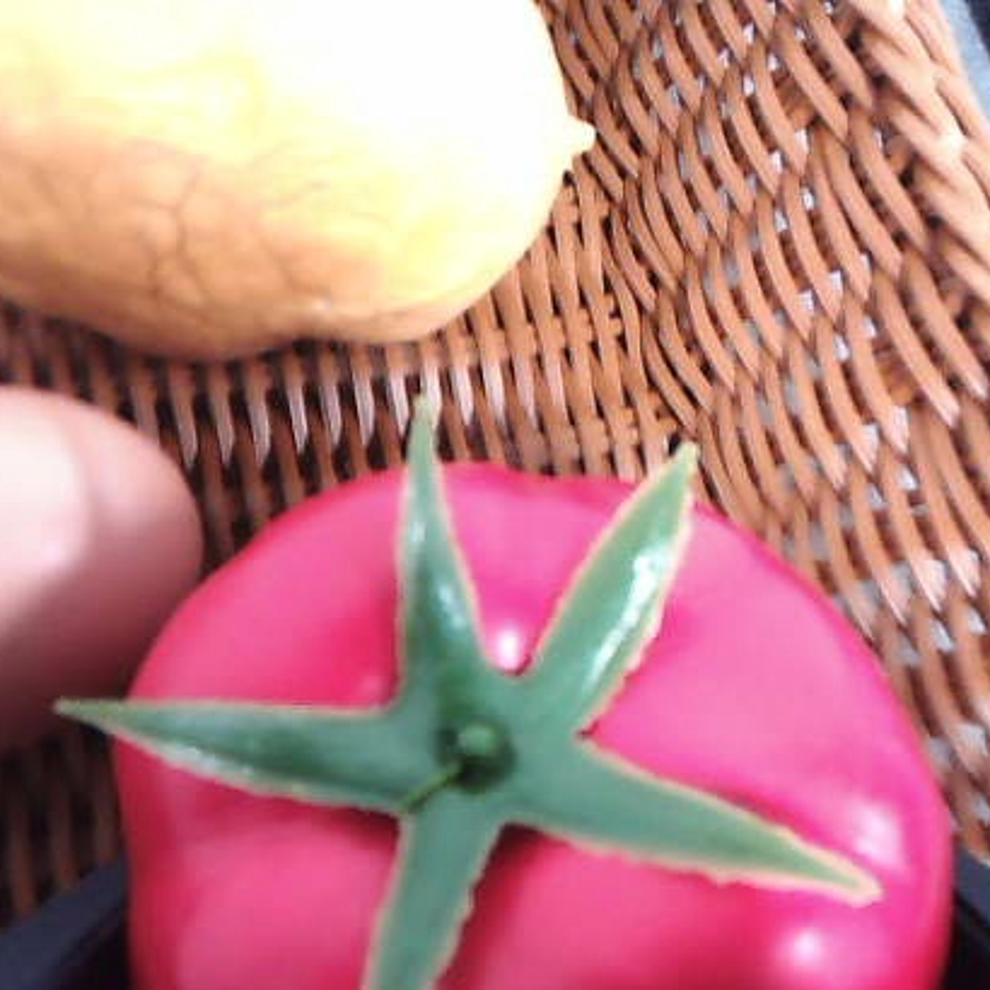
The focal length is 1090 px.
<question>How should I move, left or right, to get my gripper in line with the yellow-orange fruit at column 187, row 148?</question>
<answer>Left.</answer>
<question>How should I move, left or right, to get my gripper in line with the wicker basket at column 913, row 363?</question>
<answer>Right.</answer>
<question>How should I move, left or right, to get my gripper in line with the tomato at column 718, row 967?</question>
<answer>Right.</answer>
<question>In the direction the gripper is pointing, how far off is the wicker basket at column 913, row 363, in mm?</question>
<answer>38mm.</answer>
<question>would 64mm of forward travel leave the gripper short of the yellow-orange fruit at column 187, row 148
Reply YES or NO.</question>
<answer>NO.</answer>
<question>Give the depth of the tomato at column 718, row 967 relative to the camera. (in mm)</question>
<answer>79mm.</answer>
